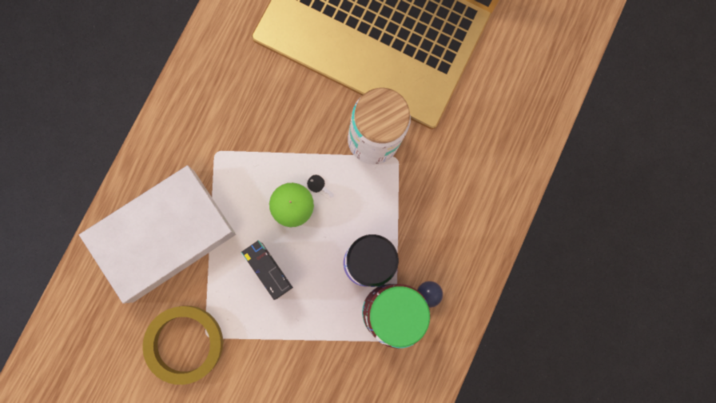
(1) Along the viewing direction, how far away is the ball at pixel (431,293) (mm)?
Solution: about 893 millimeters
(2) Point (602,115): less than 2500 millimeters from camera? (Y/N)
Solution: Y
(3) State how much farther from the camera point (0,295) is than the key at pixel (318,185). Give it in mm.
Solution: about 768 millimeters
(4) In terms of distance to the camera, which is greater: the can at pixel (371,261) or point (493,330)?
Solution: point (493,330)
